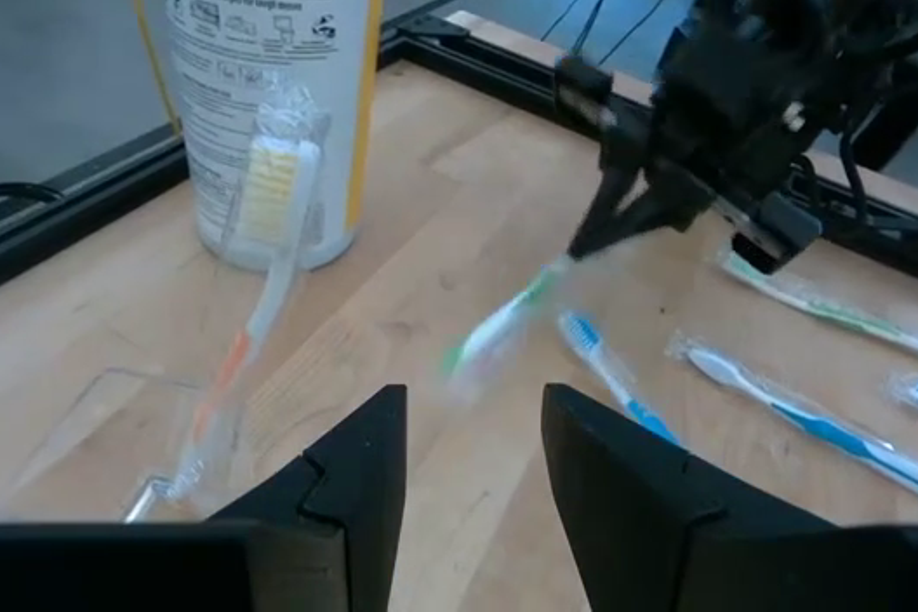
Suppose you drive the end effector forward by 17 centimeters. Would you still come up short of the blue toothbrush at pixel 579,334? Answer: Yes.
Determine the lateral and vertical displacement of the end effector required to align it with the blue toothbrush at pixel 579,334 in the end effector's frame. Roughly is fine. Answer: Right 9 centimeters and down 8 centimeters.
